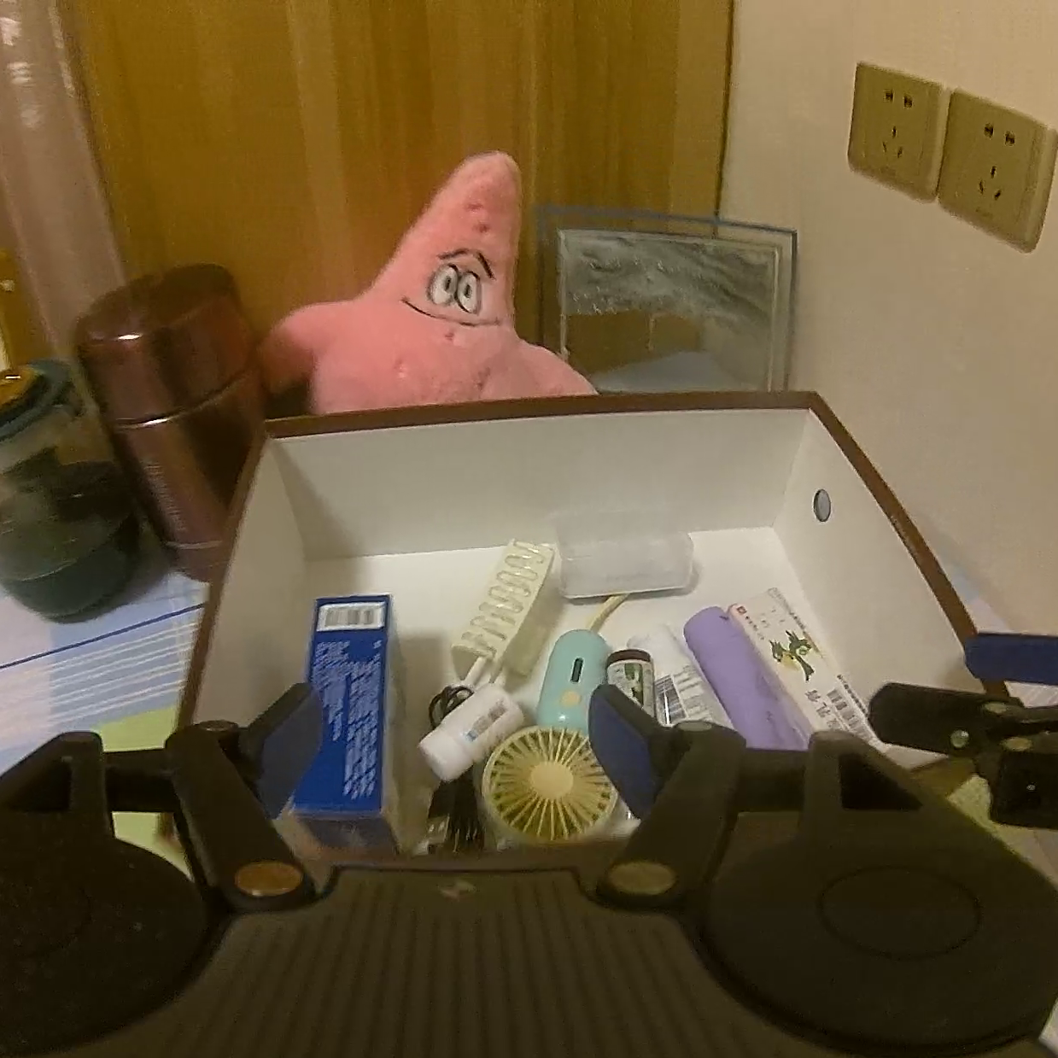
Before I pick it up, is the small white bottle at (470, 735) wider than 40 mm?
No
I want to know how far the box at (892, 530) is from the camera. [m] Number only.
0.281
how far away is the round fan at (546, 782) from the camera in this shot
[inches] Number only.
10.9
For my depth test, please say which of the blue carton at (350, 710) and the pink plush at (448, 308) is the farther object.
pink plush
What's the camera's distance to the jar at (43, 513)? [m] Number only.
0.344
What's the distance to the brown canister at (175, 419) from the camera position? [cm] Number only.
34.3
